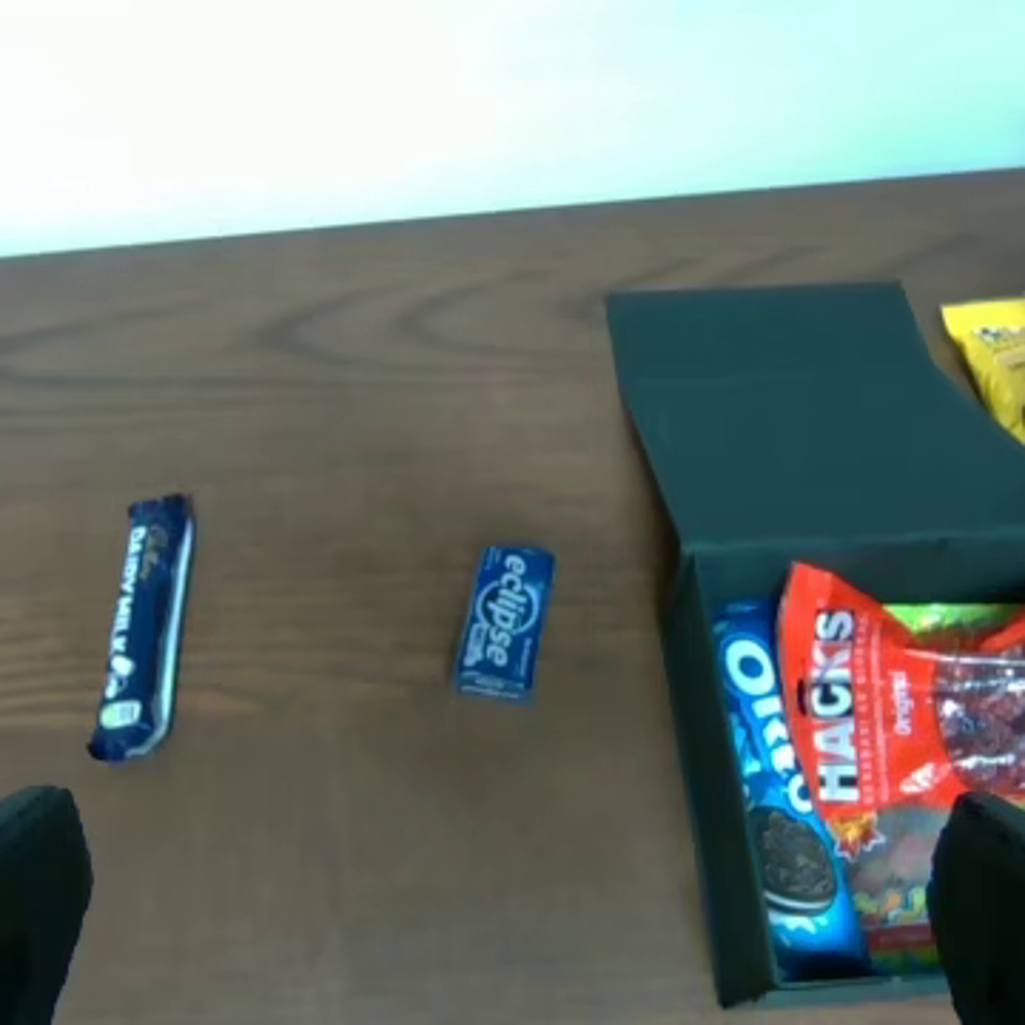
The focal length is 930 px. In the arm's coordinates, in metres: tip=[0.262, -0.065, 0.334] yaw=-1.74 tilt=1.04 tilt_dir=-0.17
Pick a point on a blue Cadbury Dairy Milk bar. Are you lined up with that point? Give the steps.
Blue Cadbury Dairy Milk bar: at (163, 531)
Where the gripper would land if lowered straight down: below the image
Offset right in the image ~ -0.179 m
Offset up in the image ~ 0.237 m
Image right, in the arm's axes = (cos(yaw), sin(yaw)) = (cos(-1.74), sin(-1.74)) = (-0.168, -0.986)
Image up, in the arm's axes = (-sin(yaw), cos(yaw)) = (0.986, -0.168)
Move = offset right * image right + offset up * image up = -0.179 * (-0.168, -0.986) + 0.237 * (0.986, -0.168) = (0.264, 0.137) m
Goal = tip + move = (0.262, -0.065) + (0.264, 0.137) = (0.526, 0.072) m
Length of the move = sqrt(0.264**2 + 0.137**2) = 0.297 m
Lined up (within 0.02 m)? 0.297 >= 0.02, so no
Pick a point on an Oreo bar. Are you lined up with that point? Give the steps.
Oreo bar: at (815, 935)
Where the gripper would land if lowered straight down: below the image
Offset right in the image ~ 0.127 m
Offset up in the image ~ 0.036 m
Image right, in the arm's axes = (cos(yaw), sin(yaw)) = (cos(-1.74), sin(-1.74)) = (-0.168, -0.986)
Image up, in the arm's axes = (-sin(yaw), cos(yaw)) = (0.986, -0.168)
Move = offset right * image right + offset up * image up = 0.127 * (-0.168, -0.986) + 0.036 * (0.986, -0.168) = (0.014, -0.131) m
Goal = tip + move = (0.262, -0.065) + (0.014, -0.131) = (0.276, -0.196) m
Length of the move = sqrt(0.014**2 + (-0.131)**2) = 0.132 m
Lined up (within 0.02 m)? 0.132 >= 0.02, so no
